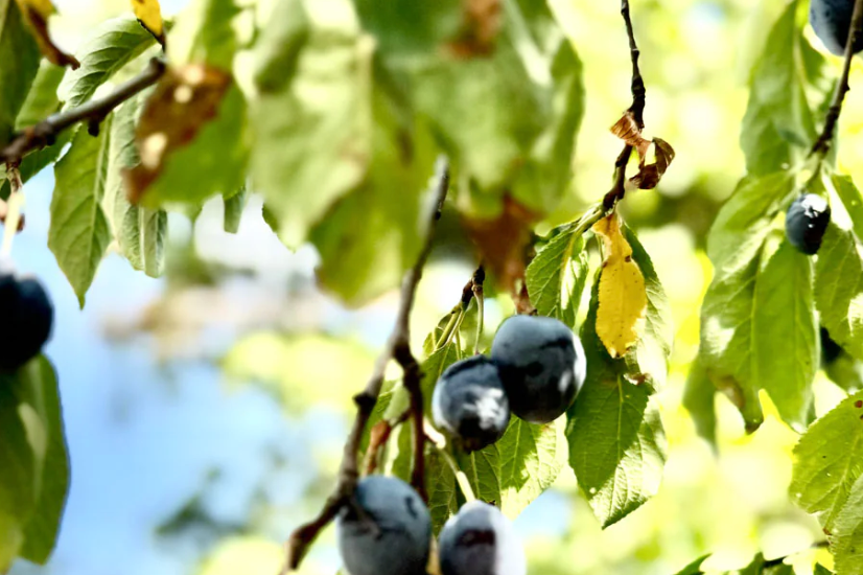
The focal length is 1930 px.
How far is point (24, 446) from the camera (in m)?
0.353
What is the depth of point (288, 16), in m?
0.317
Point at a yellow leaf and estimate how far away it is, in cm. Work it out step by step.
Location: (617, 290)
Endpoints: (613, 213), (623, 353)
Span in the image = √((623 - 613)² + (353 - 213)²) = 140 px
Physical span ≈ 3.8 cm
Depth = focal length · physical span / span in the image = 1930 · 3.8 / 140 = 52.4 cm
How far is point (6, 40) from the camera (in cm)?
39.5
